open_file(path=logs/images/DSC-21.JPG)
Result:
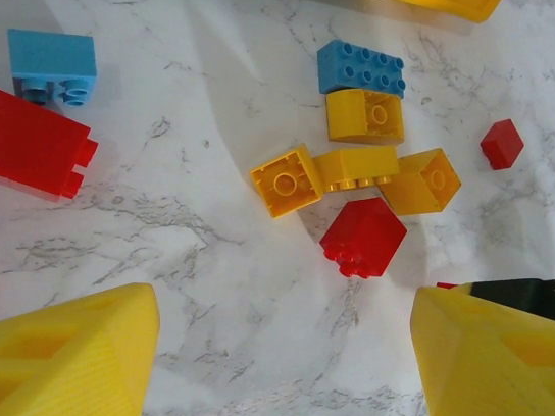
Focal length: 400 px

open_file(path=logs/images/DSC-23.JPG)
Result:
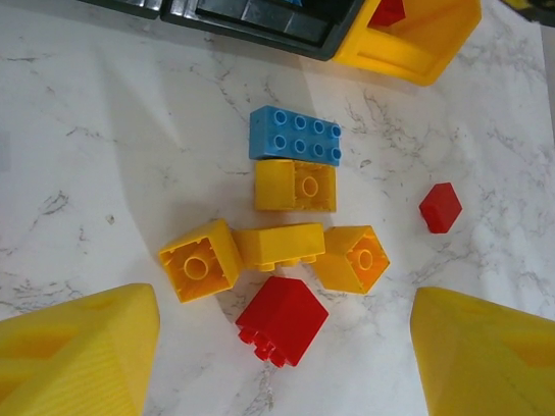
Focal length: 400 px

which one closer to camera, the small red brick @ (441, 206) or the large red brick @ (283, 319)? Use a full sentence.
Between the small red brick @ (441, 206) and the large red brick @ (283, 319), the lens is nearest to the large red brick.
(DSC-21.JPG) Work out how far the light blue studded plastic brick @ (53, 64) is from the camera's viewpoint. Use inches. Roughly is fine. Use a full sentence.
The depth of the light blue studded plastic brick @ (53, 64) is 6 inches.
